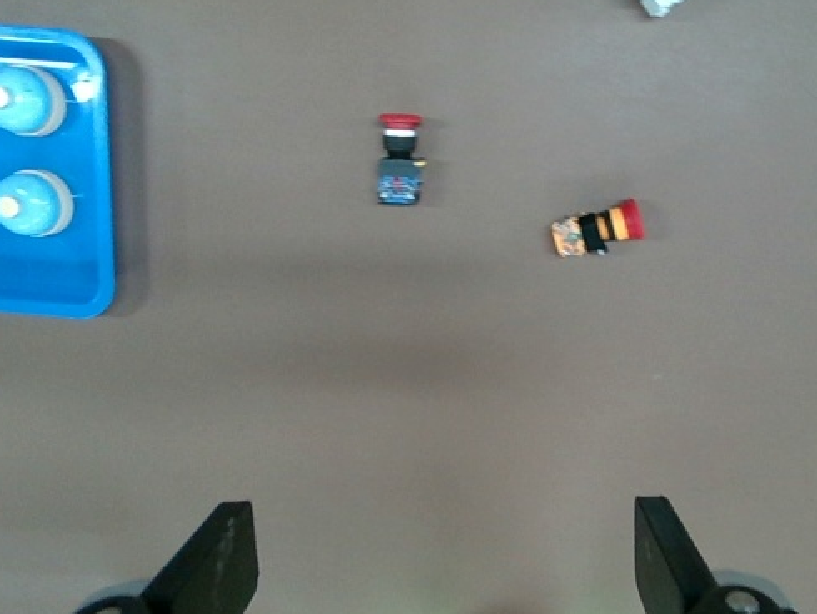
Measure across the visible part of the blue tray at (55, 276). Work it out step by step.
Actual span ≈ 26.2 cm
Opposite edges: (32, 27), (32, 312)
Span in pixels = 312 - 27 = 285 px
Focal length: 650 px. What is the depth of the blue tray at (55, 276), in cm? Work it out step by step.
Distance from the camera = focal length × actual span / span in pixels = 650 × 26.2 / 285 = 59.8 cm
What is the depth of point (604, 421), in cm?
62.5
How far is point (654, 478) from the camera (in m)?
0.633
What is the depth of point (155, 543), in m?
0.687
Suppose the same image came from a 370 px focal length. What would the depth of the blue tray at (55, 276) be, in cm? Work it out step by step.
Distance from the camera = focal length × actual span / span in pixels = 370 × 26.2 / 285 = 34.0 cm
